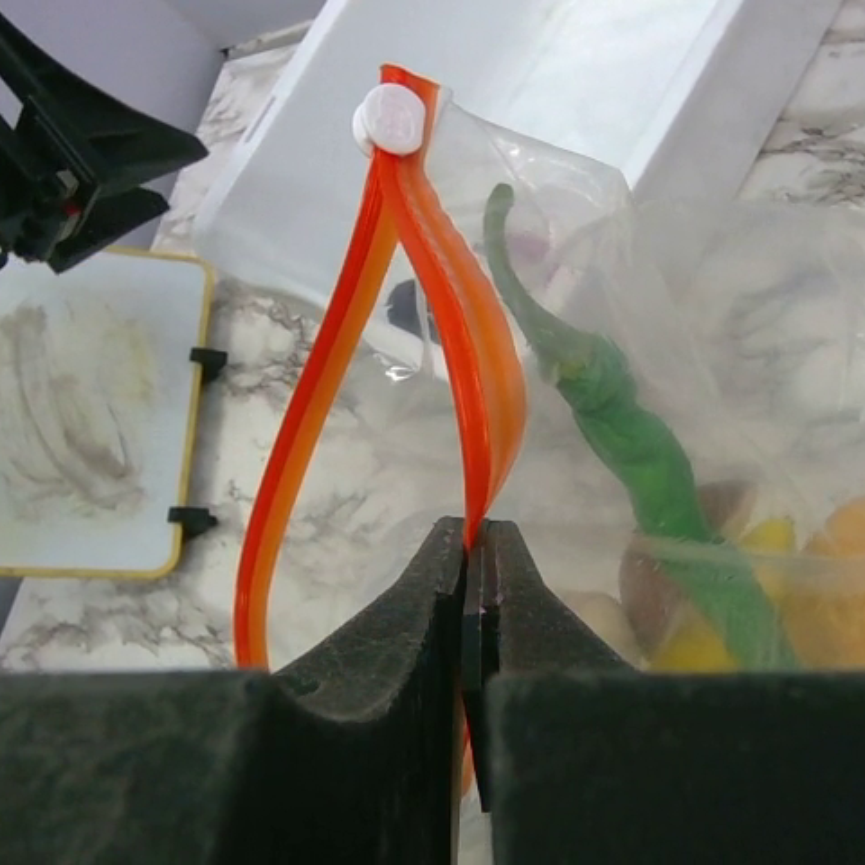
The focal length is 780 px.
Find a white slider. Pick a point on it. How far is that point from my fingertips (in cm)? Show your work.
Where the fingertips would meet: pixel (476, 534), depth ~ 14.9 cm
White slider: pixel (391, 109), depth ~ 16.3 cm
Ahead = object depth - fingertip depth = 16.3 - 14.9 = 1.4 cm
Right of the fingertips ~ -1.8 cm
Down from the fingertips ~ -8.7 cm
Straight-line distance = sqrt(ahead**2 + right**2 + down**2) = sqrt(1.4**2 + (-1.8)**2 + (-8.7)**2) = 9.0 cm
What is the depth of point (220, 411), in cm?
68.8
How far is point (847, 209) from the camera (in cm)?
46.9
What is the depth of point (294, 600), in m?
0.576
